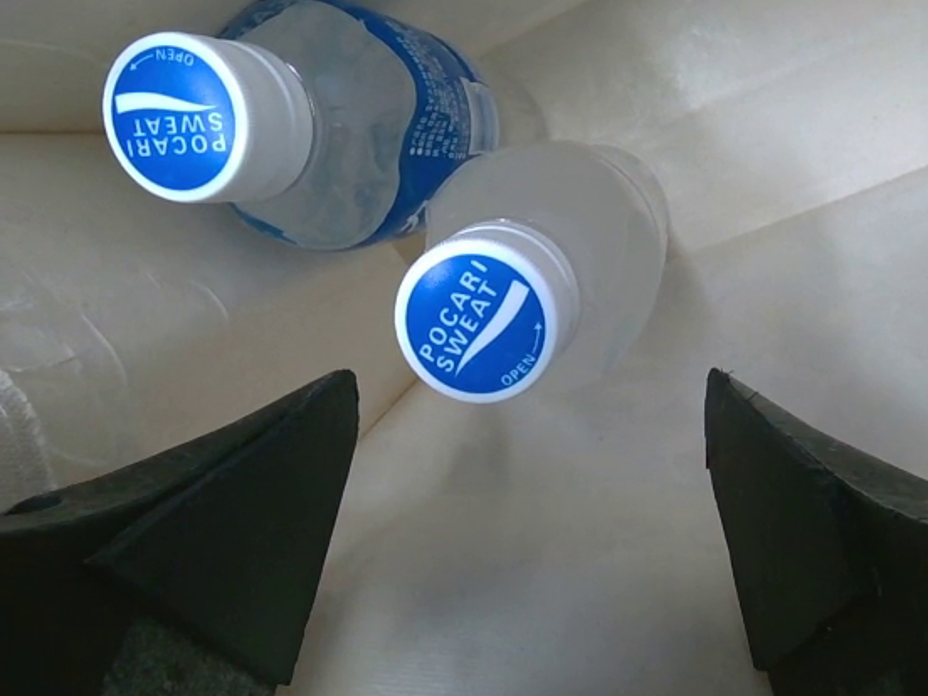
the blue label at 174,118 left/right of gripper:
left
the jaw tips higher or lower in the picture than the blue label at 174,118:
lower
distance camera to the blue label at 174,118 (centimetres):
12
